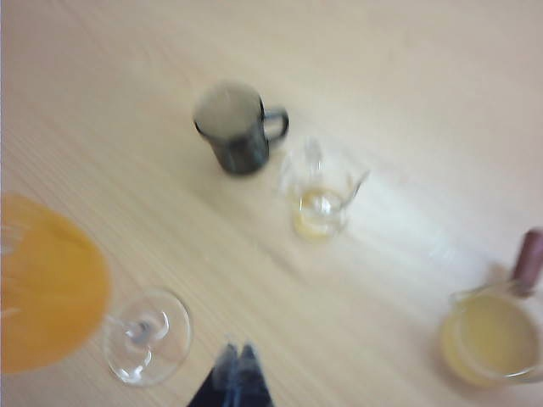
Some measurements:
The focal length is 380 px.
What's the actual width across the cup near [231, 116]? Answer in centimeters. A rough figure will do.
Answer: 8
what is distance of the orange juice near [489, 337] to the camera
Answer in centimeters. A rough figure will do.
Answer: 26
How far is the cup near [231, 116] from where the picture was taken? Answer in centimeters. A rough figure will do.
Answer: 35
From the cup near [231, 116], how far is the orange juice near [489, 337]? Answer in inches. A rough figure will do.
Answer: 10
